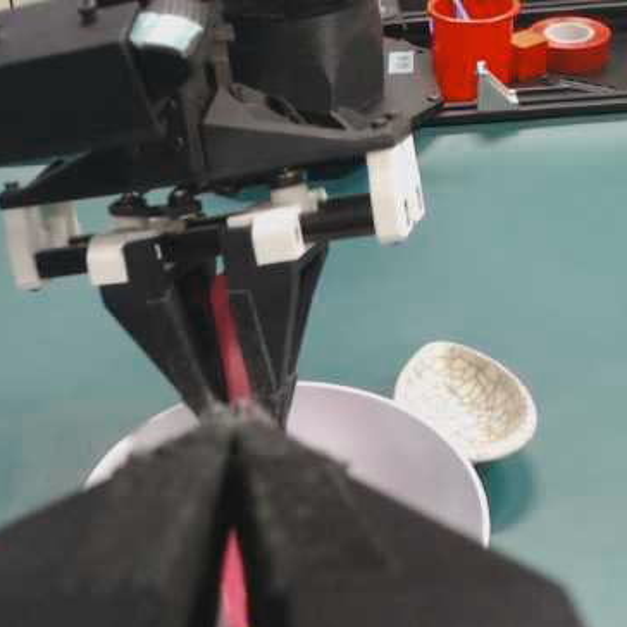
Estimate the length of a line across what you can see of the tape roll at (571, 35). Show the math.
True size ≈ 4.3 cm
Edge pixels: (548, 46), (610, 46)
Size in the image = 610 − 548 = 62 px
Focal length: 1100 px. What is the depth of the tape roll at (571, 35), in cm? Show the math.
Distance = focal length × true size ÷ size in the image = 1100 × 4.3 ÷ 62 = 76.3 cm
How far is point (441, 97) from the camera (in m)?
0.735
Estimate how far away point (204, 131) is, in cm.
31.2
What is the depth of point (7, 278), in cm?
63.6
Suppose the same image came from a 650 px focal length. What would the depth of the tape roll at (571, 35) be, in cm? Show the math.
Distance = focal length × true size ÷ size in the image = 650 × 4.3 ÷ 62 = 45.1 cm
